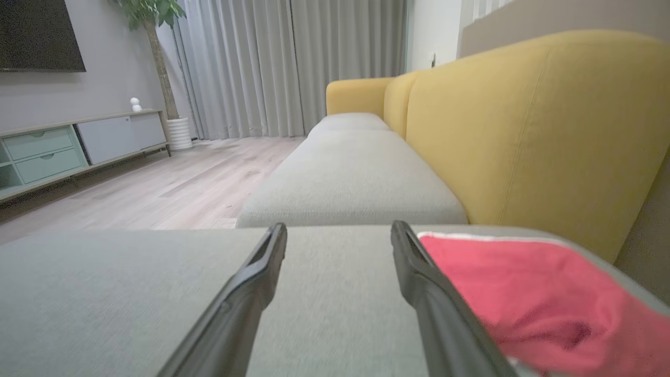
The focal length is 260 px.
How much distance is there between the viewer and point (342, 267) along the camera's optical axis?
0.320 metres

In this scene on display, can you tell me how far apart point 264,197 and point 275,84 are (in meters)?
3.207

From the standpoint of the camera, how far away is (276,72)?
10.810 ft

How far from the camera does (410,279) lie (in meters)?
0.083

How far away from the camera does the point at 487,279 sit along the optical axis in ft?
0.653

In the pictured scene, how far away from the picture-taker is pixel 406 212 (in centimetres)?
56.7

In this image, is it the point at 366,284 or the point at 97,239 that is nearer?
the point at 366,284

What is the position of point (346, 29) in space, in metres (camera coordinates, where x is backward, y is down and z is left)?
(-3.064, -2.163, -0.135)

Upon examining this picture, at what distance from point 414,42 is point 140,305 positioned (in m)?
3.108

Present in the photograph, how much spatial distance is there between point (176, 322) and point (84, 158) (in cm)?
238.4

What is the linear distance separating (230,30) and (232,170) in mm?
2196

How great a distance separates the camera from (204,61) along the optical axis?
3286 mm

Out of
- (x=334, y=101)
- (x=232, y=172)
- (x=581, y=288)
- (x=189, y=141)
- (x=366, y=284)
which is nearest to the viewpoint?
(x=581, y=288)

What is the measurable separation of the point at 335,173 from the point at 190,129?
3.658 m

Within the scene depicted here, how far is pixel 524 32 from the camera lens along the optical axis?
34.25 inches

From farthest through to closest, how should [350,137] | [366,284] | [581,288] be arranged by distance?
[350,137]
[366,284]
[581,288]

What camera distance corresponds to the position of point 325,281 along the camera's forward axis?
0.961 ft

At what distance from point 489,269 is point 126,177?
8.855 feet

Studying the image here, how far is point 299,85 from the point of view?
3348 mm

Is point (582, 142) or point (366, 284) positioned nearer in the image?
point (366, 284)

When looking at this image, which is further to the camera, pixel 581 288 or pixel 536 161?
pixel 536 161

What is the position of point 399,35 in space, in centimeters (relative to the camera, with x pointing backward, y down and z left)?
(-305.6, -208.4, -76.3)

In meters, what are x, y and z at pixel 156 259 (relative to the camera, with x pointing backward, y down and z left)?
(-0.353, 0.070, 0.248)
